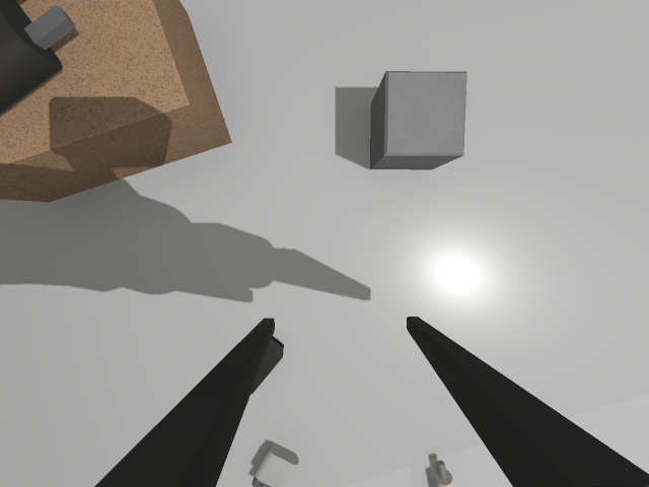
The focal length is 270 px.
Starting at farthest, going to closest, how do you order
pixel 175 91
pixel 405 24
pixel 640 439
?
pixel 640 439 → pixel 405 24 → pixel 175 91

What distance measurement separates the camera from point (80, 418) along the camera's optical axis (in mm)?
189

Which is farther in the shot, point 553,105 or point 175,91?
point 553,105

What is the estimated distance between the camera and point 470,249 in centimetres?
18.4

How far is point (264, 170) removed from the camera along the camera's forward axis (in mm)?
177

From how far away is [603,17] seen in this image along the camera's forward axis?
17.3cm

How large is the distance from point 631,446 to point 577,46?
289mm

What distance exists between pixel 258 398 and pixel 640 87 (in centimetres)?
33.3

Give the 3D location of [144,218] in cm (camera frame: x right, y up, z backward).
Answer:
(-11.9, 1.6, -17.8)

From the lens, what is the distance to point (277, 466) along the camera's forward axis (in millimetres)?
184

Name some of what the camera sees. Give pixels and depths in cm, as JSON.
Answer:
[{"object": "plug", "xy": [275, 468], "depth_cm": 18.4}, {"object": "box", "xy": [110, 100], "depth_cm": 11.5}, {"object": "block", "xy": [418, 120], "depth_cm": 13.6}]

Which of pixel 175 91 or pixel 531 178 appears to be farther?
pixel 531 178

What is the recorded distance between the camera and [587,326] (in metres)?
0.191

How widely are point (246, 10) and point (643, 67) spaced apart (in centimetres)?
26.0

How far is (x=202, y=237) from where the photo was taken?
7.08 inches

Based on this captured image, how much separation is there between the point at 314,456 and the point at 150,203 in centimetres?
21.2

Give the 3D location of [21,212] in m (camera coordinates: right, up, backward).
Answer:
(-0.199, 0.020, -0.176)

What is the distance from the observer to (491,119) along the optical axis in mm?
177
